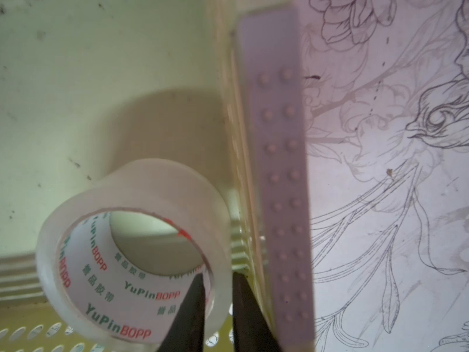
- Tell me the sideways offset of the wide whitish tape roll relative to the end effector. A rough figure will do.
- 6 centimeters to the left.
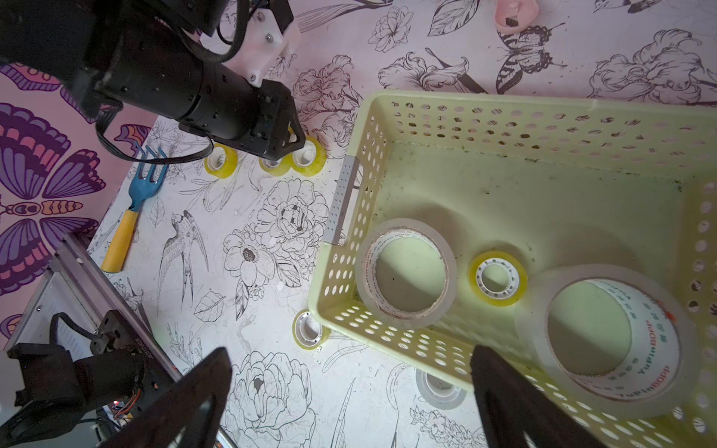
- Tell me the sideways offset of the larger wide roll @ [648, 385] relative to the end effector. A rough figure will do.
- 21 centimeters to the right.
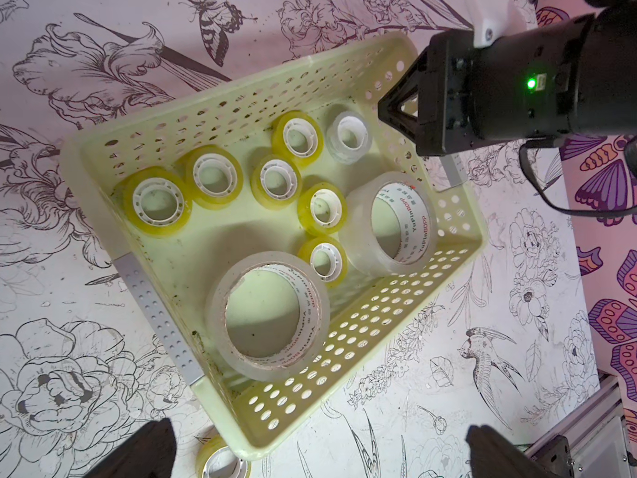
- Tell me the sideways offset of the small yellow roll @ [296, 124] relative to the end effector. A rough figure will do.
- 2 centimeters to the left.
